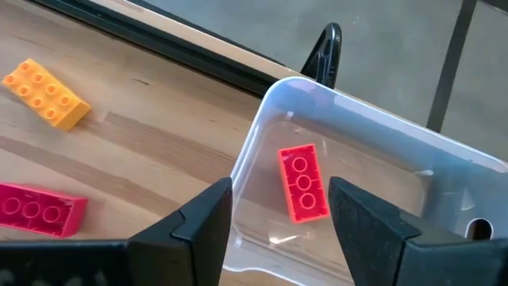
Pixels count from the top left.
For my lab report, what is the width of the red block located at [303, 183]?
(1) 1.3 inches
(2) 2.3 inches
1
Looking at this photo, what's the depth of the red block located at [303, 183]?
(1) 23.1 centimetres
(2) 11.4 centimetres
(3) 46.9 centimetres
1
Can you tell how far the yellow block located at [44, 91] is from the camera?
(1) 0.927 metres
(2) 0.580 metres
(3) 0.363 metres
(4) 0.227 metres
4
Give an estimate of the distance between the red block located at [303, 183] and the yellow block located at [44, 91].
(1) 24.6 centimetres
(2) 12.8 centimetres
1
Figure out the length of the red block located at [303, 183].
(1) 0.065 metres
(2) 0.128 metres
1
